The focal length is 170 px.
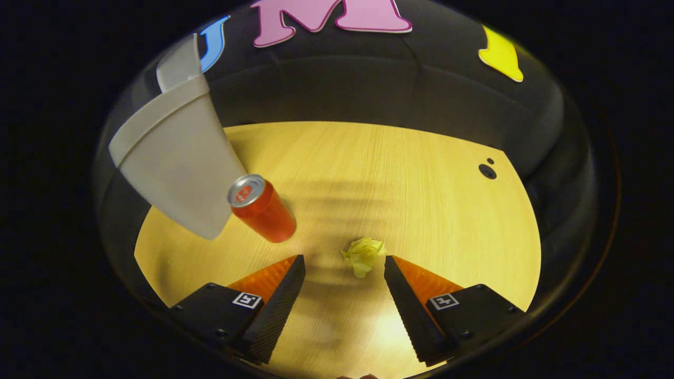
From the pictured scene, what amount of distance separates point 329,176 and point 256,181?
6.50 inches

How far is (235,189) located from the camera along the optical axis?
0.182 m

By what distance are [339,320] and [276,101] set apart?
59.3 cm

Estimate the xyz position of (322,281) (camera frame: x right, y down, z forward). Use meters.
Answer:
(-0.025, 0.138, 0.205)

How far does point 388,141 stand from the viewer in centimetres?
37.9

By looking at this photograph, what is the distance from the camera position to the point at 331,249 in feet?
0.772

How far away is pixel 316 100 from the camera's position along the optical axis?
15.27 inches

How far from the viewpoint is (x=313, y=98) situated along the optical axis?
1.250ft

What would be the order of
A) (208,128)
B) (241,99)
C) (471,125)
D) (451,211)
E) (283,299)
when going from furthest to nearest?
(241,99) → (471,125) → (451,211) → (208,128) → (283,299)

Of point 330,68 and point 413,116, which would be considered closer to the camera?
point 330,68

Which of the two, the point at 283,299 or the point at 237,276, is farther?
the point at 237,276

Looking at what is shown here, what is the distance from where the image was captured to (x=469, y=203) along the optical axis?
0.255 meters

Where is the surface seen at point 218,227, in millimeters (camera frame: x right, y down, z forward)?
(-240, 72, 262)

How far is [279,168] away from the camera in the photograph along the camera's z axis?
0.356 metres

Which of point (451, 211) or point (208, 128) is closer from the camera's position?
point (208, 128)

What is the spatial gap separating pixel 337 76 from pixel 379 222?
1.229 feet

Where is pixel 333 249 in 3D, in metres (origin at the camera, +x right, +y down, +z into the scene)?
(-0.011, 0.092, 0.235)

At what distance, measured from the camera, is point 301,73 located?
0.301 m

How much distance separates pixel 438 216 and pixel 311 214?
8.50 inches

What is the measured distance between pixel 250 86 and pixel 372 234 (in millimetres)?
540

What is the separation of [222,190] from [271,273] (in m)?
0.245

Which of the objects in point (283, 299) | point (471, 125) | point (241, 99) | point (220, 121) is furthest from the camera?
point (220, 121)

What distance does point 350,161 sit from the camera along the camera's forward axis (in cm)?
34.6
